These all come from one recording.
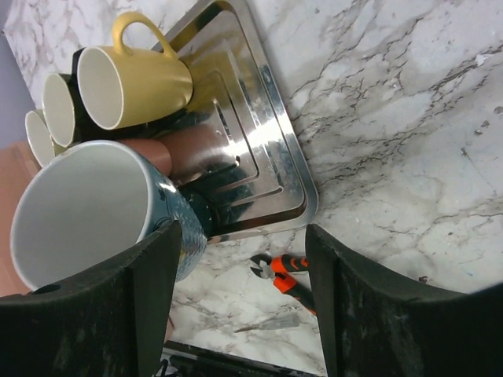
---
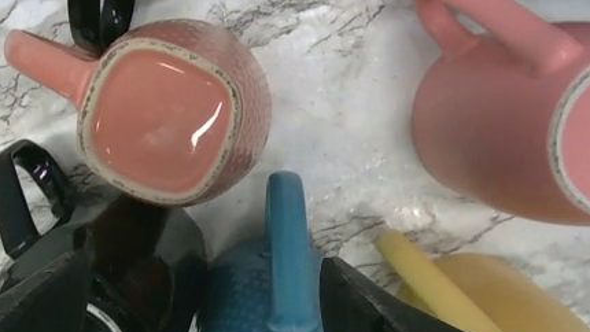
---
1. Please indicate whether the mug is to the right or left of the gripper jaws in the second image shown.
right
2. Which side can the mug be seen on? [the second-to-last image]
left
